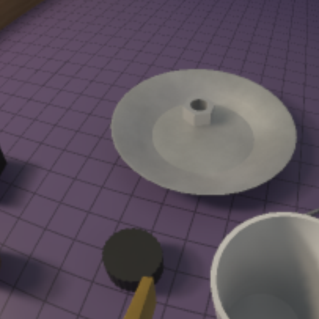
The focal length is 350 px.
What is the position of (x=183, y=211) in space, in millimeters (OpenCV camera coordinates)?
(21, 47, 322)

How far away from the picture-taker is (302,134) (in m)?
0.39

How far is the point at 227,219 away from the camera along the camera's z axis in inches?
12.38

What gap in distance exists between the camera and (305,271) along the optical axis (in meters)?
0.22

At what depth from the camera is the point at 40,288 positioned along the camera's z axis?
0.27 meters

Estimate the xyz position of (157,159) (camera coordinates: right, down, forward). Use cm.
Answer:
(-0.2, 0.0, 35.8)

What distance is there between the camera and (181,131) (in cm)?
38.9

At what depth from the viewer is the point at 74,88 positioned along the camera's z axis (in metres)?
0.45

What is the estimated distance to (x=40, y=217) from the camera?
1.050 ft

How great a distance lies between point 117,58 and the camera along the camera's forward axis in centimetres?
50.2

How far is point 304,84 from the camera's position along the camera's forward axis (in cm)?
45.8

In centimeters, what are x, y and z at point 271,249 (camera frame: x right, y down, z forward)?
(7.1, 6.0, 22.1)
